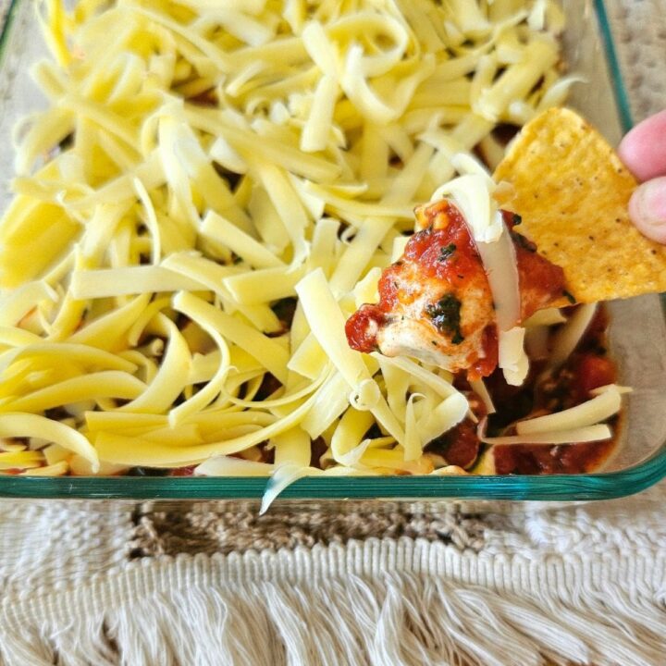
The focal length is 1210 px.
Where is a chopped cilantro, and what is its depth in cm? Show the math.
Position in the image: (447, 316)
Edge pixels: (439, 299), (457, 343)
Size in the image = √((457 − 439)² + (343 − 299)²) = 48 px
Actual size ≈ 1.0 cm
Distance = focal length × actual size / size in the image = 1210 × 1.0 / 48 = 25.2 cm
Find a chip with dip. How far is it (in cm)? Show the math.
Position in the image: (511, 252)
Edge pixels: (358, 350), (624, 169)
Size in the image = √((624 − 358)² + (350 − 169)²) = 322 px
Actual size ≈ 7.4 cm
Distance = focal length × actual size / size in the image = 1210 × 7.4 / 322 = 27.8 cm
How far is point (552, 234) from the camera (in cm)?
29.0
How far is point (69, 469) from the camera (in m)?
0.293
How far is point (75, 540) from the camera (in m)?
0.304
